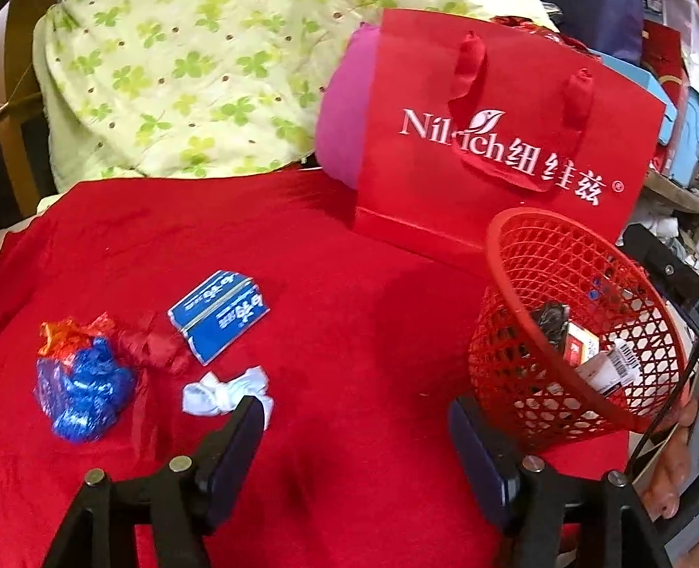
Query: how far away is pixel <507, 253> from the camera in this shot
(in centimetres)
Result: around 28.0 centimetres
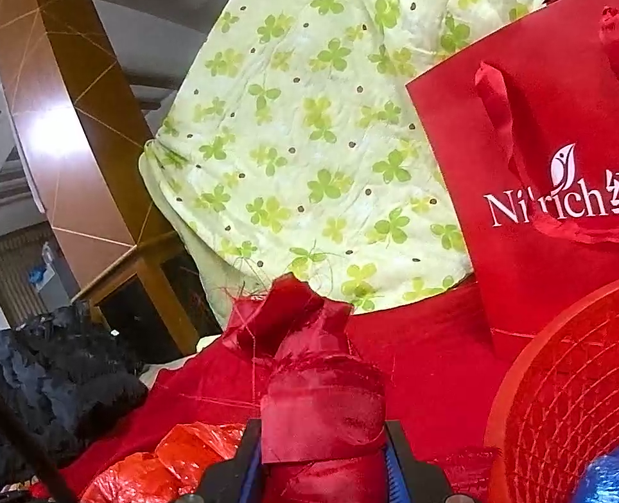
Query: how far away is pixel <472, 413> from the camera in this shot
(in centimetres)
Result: around 35.4 centimetres
